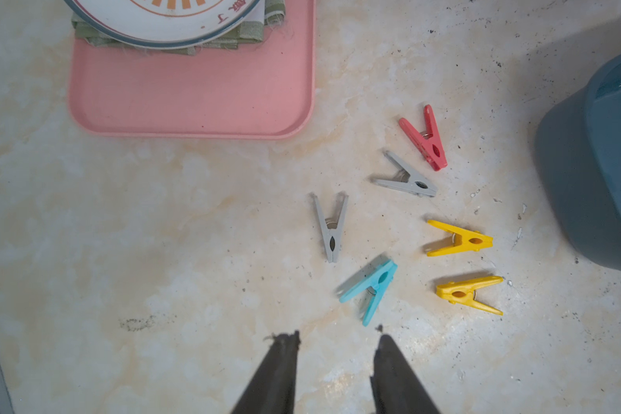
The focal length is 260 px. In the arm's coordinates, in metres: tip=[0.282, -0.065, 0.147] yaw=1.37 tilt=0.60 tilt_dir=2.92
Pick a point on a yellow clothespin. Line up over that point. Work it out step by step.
Yellow clothespin: at (459, 292)
Going straight down, the gripper lands at: (324, 274)
Error right in the picture ≈ 0.116 m
Error up in the picture ≈ -0.013 m
Picture right, in the arm's axes = (cos(yaw), sin(yaw)) = (cos(1.37), sin(1.37)) = (0.199, 0.980)
Picture up, in the arm's axes = (-sin(yaw), cos(yaw)) = (-0.980, 0.199)
Move = error right × picture right + error up × picture up = 0.116 × (0.199, 0.980) + (-0.013) × (-0.980, 0.199) = (0.036, 0.111) m
New position = tip + move = (0.282, -0.065) + (0.036, 0.111) = (0.318, 0.046) m
Distance to move = √(0.036² + 0.111²) = 0.117 m
Lined up to begin with (within 0.02 m)? 0.117 ≥ 0.02, so no
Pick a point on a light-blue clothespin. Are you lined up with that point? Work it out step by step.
Light-blue clothespin: at (378, 279)
Going straight down, the gripper lands at: (324, 274)
Error right in the picture ≈ 0.046 m
Error up in the picture ≈ -0.003 m
Picture right, in the arm's axes = (cos(yaw), sin(yaw)) = (cos(1.37), sin(1.37)) = (0.199, 0.980)
Picture up, in the arm's axes = (-sin(yaw), cos(yaw)) = (-0.980, 0.199)
Move = error right × picture right + error up × picture up = 0.046 × (0.199, 0.980) + (-0.003) × (-0.980, 0.199) = (0.012, 0.044) m
New position = tip + move = (0.282, -0.065) + (0.012, 0.044) = (0.294, -0.021) m
Distance to move = √(0.012² + 0.044²) = 0.046 m
Lined up (within 0.02 m)? 0.046 ≥ 0.02, so no
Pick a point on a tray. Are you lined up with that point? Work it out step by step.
Tray: at (243, 93)
Going straight down, the gripper lands at: (324, 274)
Error right in the picture ≈ -0.074 m
Error up in the picture ≈ 0.154 m
Picture right, in the arm's axes = (cos(yaw), sin(yaw)) = (cos(1.37), sin(1.37)) = (0.199, 0.980)
Picture up, in the arm's axes = (-sin(yaw), cos(yaw)) = (-0.980, 0.199)
Move = error right × picture right + error up × picture up = -0.074 × (0.199, 0.980) + 0.154 × (-0.980, 0.199) = (-0.166, -0.042) m
New position = tip + move = (0.282, -0.065) + (-0.166, -0.042) = (0.116, -0.107) m
Distance to move = √((-0.166)² + (-0.042)²) = 0.171 m
Lined up (within 0.02 m)? 0.171 ≥ 0.02, so no
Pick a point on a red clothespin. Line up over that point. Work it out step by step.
Red clothespin: at (428, 143)
Going straight down, the gripper lands at: (324, 274)
Error right in the picture ≈ 0.093 m
Error up in the picture ≈ 0.107 m
Picture right, in the arm's axes = (cos(yaw), sin(yaw)) = (cos(1.37), sin(1.37)) = (0.199, 0.980)
Picture up, in the arm's axes = (-sin(yaw), cos(yaw)) = (-0.980, 0.199)
Move = error right × picture right + error up × picture up = 0.093 × (0.199, 0.980) + 0.107 × (-0.980, 0.199) = (-0.086, 0.112) m
New position = tip + move = (0.282, -0.065) + (-0.086, 0.112) = (0.196, 0.047) m
Distance to move = √((-0.086)² + 0.112²) = 0.141 m
Lined up to begin with (within 0.02 m)? 0.141 ≥ 0.02, so no
